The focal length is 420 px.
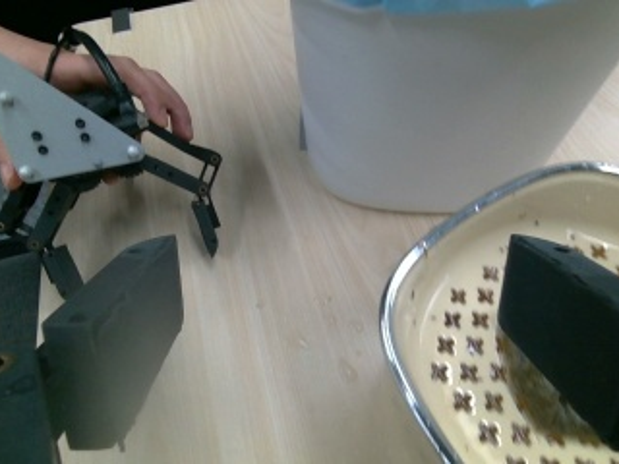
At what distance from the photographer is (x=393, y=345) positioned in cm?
13.9

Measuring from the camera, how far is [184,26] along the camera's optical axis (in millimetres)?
471

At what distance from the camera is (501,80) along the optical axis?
0.212 metres

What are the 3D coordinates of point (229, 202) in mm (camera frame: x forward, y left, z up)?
(334, 64, 24)

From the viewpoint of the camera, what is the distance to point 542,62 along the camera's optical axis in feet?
0.670

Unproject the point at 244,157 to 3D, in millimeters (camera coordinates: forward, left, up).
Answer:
(360, 56, 64)

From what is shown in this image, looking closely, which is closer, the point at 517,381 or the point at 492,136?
the point at 517,381

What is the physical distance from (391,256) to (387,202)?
0.133 ft

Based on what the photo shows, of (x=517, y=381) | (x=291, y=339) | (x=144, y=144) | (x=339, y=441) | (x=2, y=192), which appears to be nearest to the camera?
(x=517, y=381)

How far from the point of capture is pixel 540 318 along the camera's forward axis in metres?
0.086

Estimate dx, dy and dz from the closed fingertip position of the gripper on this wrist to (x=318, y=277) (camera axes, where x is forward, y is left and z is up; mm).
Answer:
(184, 1, -24)

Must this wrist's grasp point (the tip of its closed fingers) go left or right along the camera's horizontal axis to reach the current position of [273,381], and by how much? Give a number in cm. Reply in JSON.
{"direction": "left", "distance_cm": 2.9}

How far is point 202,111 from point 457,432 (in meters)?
0.345

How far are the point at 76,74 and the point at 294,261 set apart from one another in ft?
0.604

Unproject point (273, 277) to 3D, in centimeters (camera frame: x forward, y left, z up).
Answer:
(29.7, 2.5, -3.2)

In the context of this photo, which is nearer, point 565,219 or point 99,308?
point 99,308

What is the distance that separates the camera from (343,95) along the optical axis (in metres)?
0.238

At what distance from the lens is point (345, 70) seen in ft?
0.731

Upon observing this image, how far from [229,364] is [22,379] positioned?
0.218 m

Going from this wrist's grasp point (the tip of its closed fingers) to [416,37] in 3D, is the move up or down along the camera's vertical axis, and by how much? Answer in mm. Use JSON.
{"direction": "up", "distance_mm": 98}

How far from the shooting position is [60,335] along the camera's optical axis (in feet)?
0.204

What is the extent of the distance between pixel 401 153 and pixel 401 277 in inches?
5.22

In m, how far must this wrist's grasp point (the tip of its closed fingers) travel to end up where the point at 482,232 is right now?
0.094

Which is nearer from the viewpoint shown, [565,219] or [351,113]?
[565,219]

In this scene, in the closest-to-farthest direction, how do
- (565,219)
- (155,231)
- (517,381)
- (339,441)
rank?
(517,381) < (565,219) < (339,441) < (155,231)

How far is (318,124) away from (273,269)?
0.105 m

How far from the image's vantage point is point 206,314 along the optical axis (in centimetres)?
28.4
